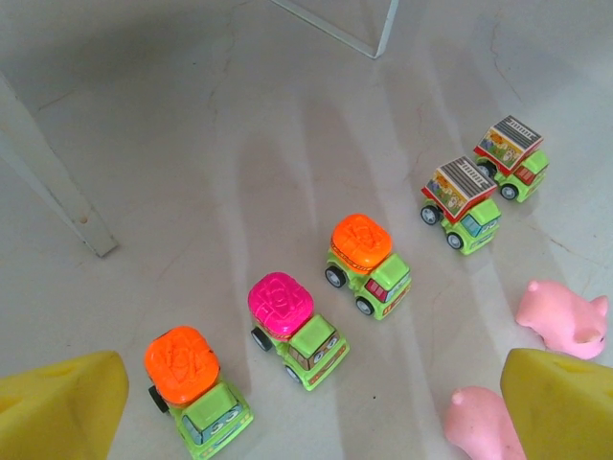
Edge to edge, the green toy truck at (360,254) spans 3.4 cm.
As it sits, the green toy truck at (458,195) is 3.7 cm tall.
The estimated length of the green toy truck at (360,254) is 5.1 cm.
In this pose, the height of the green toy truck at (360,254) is 3.6 cm.
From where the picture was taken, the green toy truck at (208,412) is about 14.7 cm away.
